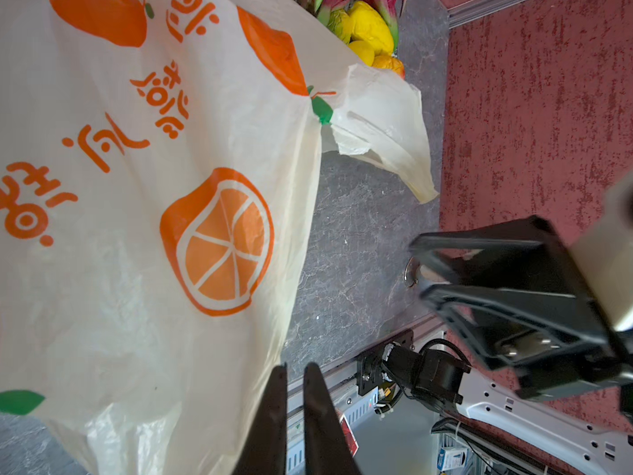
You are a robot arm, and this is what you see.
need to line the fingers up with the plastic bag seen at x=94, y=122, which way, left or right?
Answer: left
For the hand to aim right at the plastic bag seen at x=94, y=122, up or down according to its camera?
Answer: up
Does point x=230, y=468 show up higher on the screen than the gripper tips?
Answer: no
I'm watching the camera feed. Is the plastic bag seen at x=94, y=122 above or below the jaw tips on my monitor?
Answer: above
